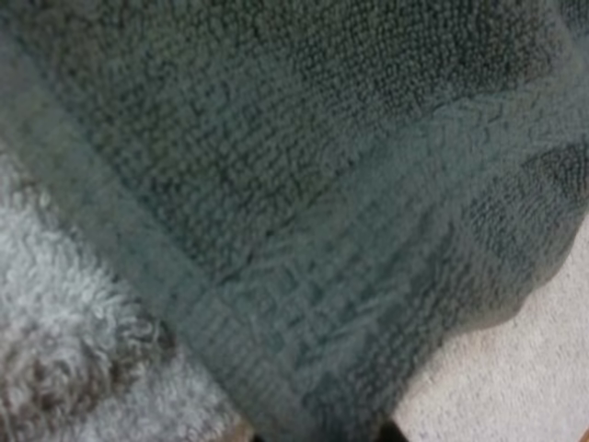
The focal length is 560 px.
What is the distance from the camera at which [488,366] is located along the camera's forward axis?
197 millimetres

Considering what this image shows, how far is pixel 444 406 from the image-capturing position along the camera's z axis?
0.181 metres

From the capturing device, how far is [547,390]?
0.229 metres

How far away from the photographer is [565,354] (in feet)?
0.776

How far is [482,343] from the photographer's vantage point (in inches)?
7.53

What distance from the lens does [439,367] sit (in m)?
0.172

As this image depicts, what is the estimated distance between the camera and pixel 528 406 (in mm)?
220

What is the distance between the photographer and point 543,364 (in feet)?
0.736
